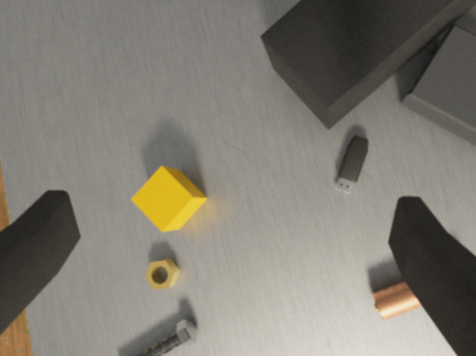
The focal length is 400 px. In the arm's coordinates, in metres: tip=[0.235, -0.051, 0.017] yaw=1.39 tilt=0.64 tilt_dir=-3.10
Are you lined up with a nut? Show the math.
Nut: pixel (154, 277)
Where the gripper would land if lowered straight down: (277, 212)
Error right in the image ≈ -0.072 m
Error up in the image ≈ -0.040 m
Image right, in the arm's axes = (cos(yaw), sin(yaw)) = (cos(1.39), sin(1.39)) = (0.180, 0.984)
Image up, in the arm's axes = (-sin(yaw), cos(yaw)) = (-0.984, 0.180)
Move = error right · image right + error up · image up = -0.072 · (0.180, 0.984) + (-0.040) · (-0.984, 0.180) = (0.026, -0.078) m
Target = tip + move = (0.235, -0.051) + (0.026, -0.078) = (0.261, -0.129) m
Distance to move = √(0.026² + (-0.078)²) = 0.082 m
Lined up (within 0.02 m)? 0.082 ≥ 0.02, so no
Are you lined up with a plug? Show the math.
Plug: pixel (352, 163)
Where the gripper would land if lowered straight down: (277, 212)
Error right in the image ≈ 0.043 m
Error up in the image ≈ 0.028 m
Image right, in the arm's axes = (cos(yaw), sin(yaw)) = (cos(1.39), sin(1.39)) = (0.180, 0.984)
Image up, in the arm's axes = (-sin(yaw), cos(yaw)) = (-0.984, 0.180)
Move = error right · image right + error up · image up = 0.043 · (0.180, 0.984) + 0.028 · (-0.984, 0.180) = (-0.020, 0.047) m
Target = tip + move = (0.235, -0.051) + (-0.020, 0.047) = (0.215, -0.004) m
Distance to move = √((-0.020)² + 0.047²) = 0.051 m
Lined up (within 0.02 m)? 0.051 ≥ 0.02, so no
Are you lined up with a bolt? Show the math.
Bolt: pixel (158, 350)
Where the gripper would land if lowered straight down: (277, 212)
Error right in the image ≈ -0.067 m
Error up in the image ≈ -0.079 m
Image right, in the arm's axes = (cos(yaw), sin(yaw)) = (cos(1.39), sin(1.39)) = (0.180, 0.984)
Image up, in the arm's axes = (-sin(yaw), cos(yaw)) = (-0.984, 0.180)
Move = error right · image right + error up · image up = -0.067 · (0.180, 0.984) + (-0.079) · (-0.984, 0.180) = (0.066, -0.080) m
Target = tip + move = (0.235, -0.051) + (0.066, -0.080) = (0.301, -0.131) m
Distance to move = √(0.066² + (-0.080)²) = 0.104 m
Lined up (within 0.02 m)? 0.104 ≥ 0.02, so no
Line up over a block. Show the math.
Block: pixel (169, 199)
Where the gripper would land if lowered straight down: (277, 212)
Error right in the image ≈ -0.056 m
Error up in the image ≈ 0.007 m
Image right, in the arm's axes = (cos(yaw), sin(yaw)) = (cos(1.39), sin(1.39)) = (0.180, 0.984)
Image up, in the arm's axes = (-sin(yaw), cos(yaw)) = (-0.984, 0.180)
Move = error right · image right + error up · image up = -0.056 · (0.180, 0.984) + 0.007 · (-0.984, 0.180) = (-0.017, -0.054) m
Target = tip + move = (0.235, -0.051) + (-0.017, -0.054) = (0.218, -0.105) m
Distance to move = √((-0.017)² + (-0.054)²) = 0.057 m
Lined up to begin with (within 0.02 m)? 0.057 ≥ 0.02, so no
